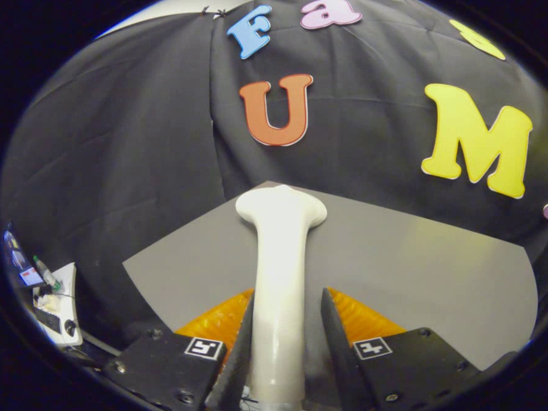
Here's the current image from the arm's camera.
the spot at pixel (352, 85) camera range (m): 0.439
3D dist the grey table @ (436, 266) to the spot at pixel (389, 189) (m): 0.470
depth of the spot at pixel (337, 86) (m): 0.466
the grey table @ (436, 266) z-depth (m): 0.145
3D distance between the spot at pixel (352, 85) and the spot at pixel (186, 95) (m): 0.627
